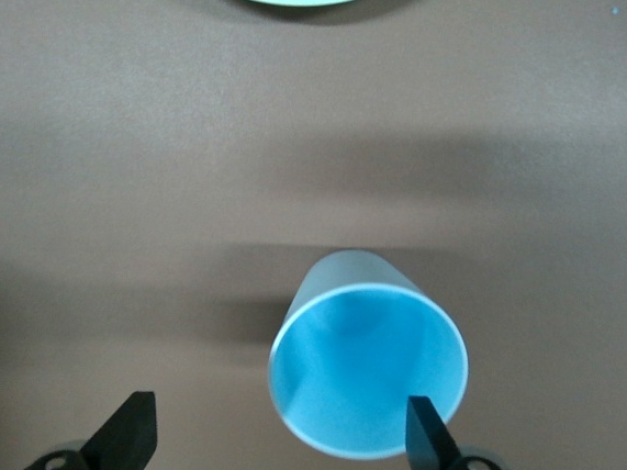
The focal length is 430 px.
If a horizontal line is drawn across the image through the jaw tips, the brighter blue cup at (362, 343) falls above it.
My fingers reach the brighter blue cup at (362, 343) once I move 4.1 cm to the right, 0.7 cm up and 7.7 cm forward.
